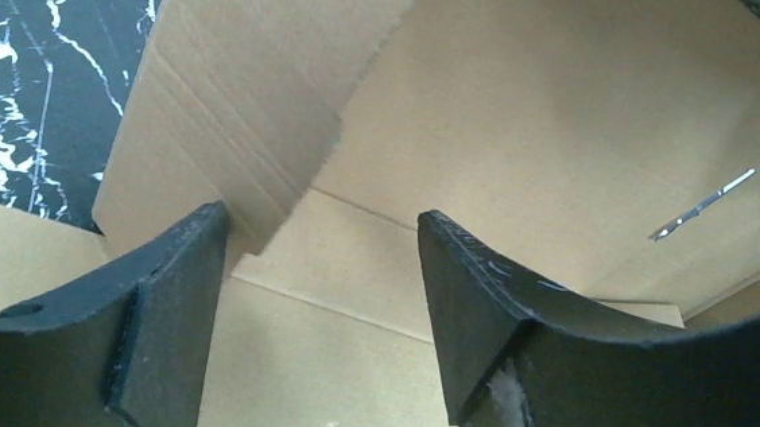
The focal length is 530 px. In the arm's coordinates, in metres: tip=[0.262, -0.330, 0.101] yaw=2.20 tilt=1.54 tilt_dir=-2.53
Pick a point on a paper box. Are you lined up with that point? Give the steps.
Paper box: at (561, 93)
Spot straight below the gripper: (221, 326)
Offset right in the picture ≈ 0.099 m
Offset up in the picture ≈ 0.080 m
Picture right, in the arm's axes = (cos(yaw), sin(yaw)) = (cos(2.20), sin(2.20)) = (-0.589, 0.808)
Picture up, in the arm's axes = (-sin(yaw), cos(yaw)) = (-0.808, -0.589)
Move = offset right * picture right + offset up * picture up = 0.099 * (-0.589, 0.808) + 0.080 * (-0.808, -0.589) = (-0.123, 0.033) m
Goal = tip + move = (0.262, -0.330) + (-0.123, 0.033) = (0.139, -0.297) m
Distance to move = sqrt((-0.123)^2 + 0.033^2) = 0.127 m
Lined up (within 0.02 m)? 0.127 >= 0.02, so no
